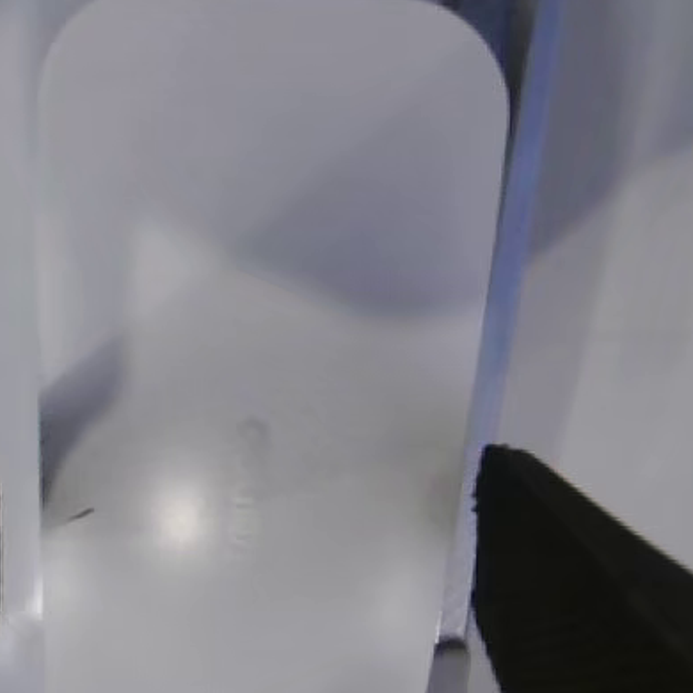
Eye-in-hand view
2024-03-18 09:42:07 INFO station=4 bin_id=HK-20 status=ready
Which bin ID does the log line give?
The log line gives the bin ID as HK-20.
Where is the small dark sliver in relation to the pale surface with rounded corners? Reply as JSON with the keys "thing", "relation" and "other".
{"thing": "small dark sliver", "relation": "on", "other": "pale surface with rounded corners"}
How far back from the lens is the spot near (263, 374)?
In camera coordinates, the spot near (263, 374) has a depth of 4.9 in.
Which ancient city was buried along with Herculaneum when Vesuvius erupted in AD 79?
Pompeii
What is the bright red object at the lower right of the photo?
It's black, not red.
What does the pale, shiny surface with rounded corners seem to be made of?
Smooth plastic
